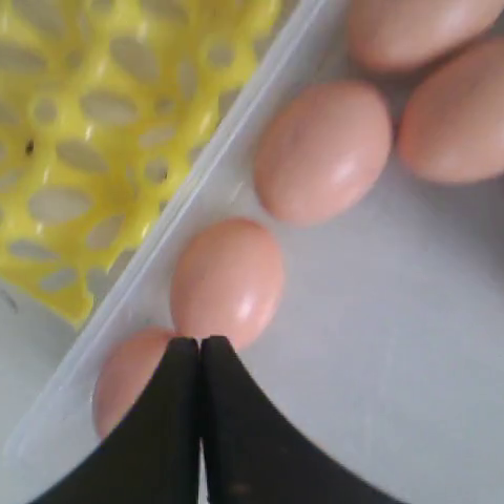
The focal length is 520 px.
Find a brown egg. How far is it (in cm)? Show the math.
Location: (322, 154)
Opposite edges: (267, 209), (380, 95)
Size in the image = √((380 - 267)² + (209 - 95)²) = 161 px
True size ≈ 5.5 cm
Distance = focal length · true size / size in the image = 520 · 5.5 / 161 = 17.8 cm
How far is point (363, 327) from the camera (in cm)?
21.7
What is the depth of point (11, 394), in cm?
26.3
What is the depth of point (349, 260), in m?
0.216
